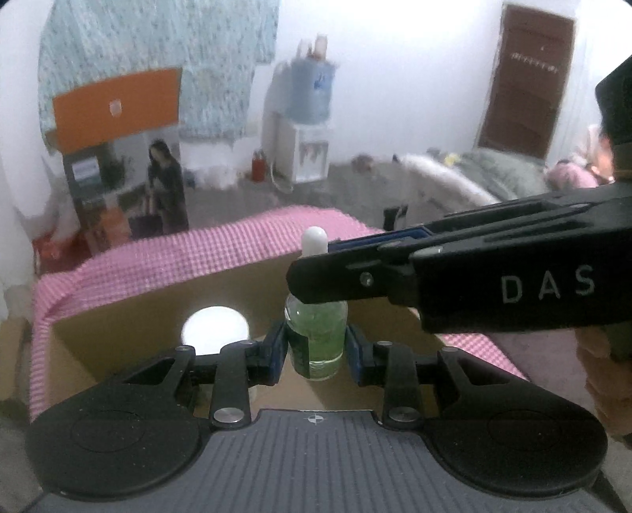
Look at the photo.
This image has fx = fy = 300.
- Depth of the white-capped jar at (x=215, y=326) from the viewer?
- 201 mm.
- How much distance separates the camera from the pink checked counter at (x=158, y=261)?
- 373 mm.
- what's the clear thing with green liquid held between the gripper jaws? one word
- Bottle
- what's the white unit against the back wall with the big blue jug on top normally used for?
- It's a water dispenser, used for serving drinking water.
- Work out how far the cardboard box at (x=130, y=316) is from the camera's viewpoint.
- 214 mm.
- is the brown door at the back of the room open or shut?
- The brown door is shut.
- What is the distance between the camera and the spot at (x=517, y=472)?
- 35 mm.
